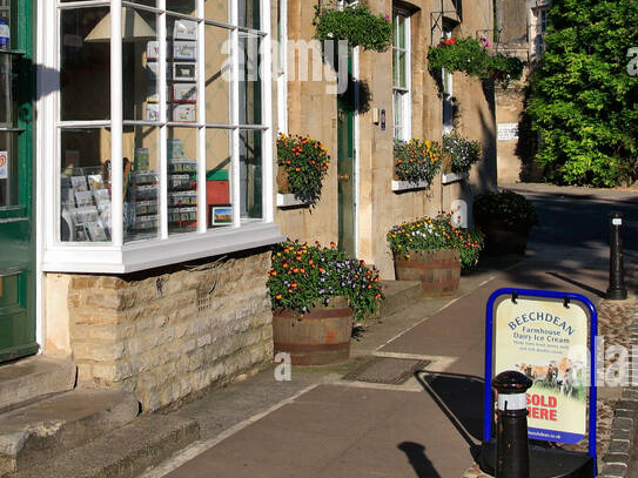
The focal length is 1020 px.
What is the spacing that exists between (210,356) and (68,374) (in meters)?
1.51

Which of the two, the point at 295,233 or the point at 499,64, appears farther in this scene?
the point at 499,64

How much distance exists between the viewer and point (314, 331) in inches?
340

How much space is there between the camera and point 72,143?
6652 millimetres

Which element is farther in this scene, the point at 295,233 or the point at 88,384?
the point at 295,233

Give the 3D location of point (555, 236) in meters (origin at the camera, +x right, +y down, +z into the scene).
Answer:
(4.30, -0.07, 18.94)

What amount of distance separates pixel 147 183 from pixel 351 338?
317 centimetres

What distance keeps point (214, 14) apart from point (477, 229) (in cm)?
840

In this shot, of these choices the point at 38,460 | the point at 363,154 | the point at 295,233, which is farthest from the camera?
the point at 363,154

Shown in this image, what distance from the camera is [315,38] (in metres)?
10.1

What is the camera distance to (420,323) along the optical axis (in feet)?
35.3

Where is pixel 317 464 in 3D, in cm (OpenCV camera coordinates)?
(-1, 131, 622)

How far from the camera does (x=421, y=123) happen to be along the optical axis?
44.6ft

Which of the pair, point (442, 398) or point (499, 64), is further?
point (499, 64)

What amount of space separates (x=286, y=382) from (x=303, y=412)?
918 millimetres

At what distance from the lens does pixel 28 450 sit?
5497mm

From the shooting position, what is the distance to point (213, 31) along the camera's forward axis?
7.82 meters

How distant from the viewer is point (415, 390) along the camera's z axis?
315 inches

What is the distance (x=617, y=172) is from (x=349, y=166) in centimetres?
2003

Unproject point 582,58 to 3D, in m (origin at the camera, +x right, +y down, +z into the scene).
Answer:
(7.71, -5.31, 29.80)

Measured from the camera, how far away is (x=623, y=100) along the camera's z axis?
2886 cm

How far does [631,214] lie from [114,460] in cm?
1879

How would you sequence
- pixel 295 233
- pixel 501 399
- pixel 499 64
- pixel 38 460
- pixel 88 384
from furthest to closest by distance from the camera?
pixel 499 64, pixel 295 233, pixel 88 384, pixel 38 460, pixel 501 399
